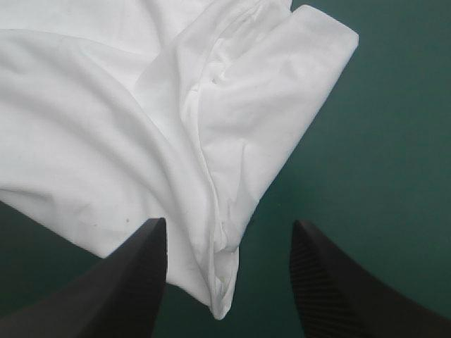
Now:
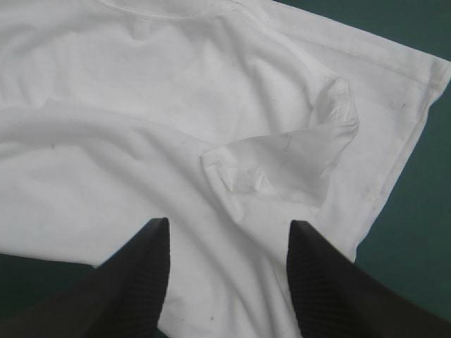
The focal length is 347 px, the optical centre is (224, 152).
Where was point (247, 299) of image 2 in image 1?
[158, 191]
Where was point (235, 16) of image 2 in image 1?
out of view
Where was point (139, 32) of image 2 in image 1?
out of view
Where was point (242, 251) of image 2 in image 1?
[146, 147]
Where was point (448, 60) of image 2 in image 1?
out of view
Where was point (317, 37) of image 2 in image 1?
out of view
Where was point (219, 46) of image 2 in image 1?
out of view
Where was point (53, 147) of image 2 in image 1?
out of view
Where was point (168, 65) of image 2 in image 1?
out of view
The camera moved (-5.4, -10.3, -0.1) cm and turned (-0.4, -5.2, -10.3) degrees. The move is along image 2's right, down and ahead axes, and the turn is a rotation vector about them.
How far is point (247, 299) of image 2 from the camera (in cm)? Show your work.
Match in image 1: (158, 191)
Lens distortion: small
Without the rotation = (158, 191) rotated by (0.4, 5.2, 10.3) degrees = (184, 179)
Disparity in y = 179 − 299 = -120 px
Pixels from centre = 179 − 152 = 27 px
Depth = (focal length × move down − pixels from centre × move ahead) / disparity = (347 × (-10.3) − 27 × (-0.1)) / (-120) = (-3574.1 − (-2.7)) / (-120) = -3571.4 / (-120) = 29.8 cm
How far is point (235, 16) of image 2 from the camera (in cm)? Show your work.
Match in image 1: out of view, so can't triangulate
Depth by eye ≈ 31.0 cm
